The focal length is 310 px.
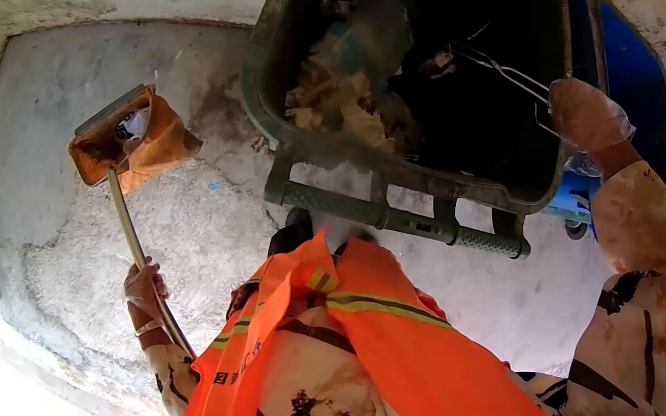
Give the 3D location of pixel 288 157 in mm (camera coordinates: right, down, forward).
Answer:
(-55, -63, 374)

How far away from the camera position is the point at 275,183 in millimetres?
344

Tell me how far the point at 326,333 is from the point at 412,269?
138.2cm

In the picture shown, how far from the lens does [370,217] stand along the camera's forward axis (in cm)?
36.1

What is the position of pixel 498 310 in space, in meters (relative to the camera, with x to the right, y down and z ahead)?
(1.075, 0.689, 1.721)

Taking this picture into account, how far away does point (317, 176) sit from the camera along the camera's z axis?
4.658 ft

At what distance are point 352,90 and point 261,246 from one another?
0.906 metres

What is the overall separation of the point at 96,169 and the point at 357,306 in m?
0.830

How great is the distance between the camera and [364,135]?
0.749m

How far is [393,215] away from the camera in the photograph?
0.360 m

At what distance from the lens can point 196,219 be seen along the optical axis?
1.333 meters

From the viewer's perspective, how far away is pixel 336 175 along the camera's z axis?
1416 millimetres

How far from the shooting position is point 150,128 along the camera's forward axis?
68.1cm

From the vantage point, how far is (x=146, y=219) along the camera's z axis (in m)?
1.292

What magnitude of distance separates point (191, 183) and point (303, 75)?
86.6cm

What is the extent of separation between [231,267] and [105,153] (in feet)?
2.506

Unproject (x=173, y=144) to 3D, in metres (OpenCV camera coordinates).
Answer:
(-0.517, -0.197, 0.879)

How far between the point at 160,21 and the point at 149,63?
25.3cm
